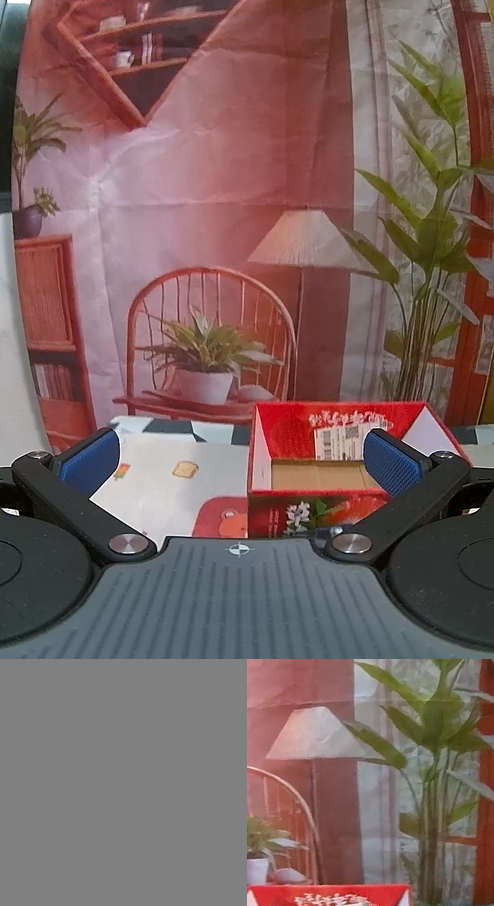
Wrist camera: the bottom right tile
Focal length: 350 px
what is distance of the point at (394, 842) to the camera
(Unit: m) 0.85
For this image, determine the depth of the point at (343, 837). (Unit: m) 0.86
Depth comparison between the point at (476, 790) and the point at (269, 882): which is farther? point at (269, 882)
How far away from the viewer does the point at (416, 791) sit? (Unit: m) 0.81
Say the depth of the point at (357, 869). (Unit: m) 0.88
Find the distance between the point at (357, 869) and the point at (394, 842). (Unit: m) 0.12
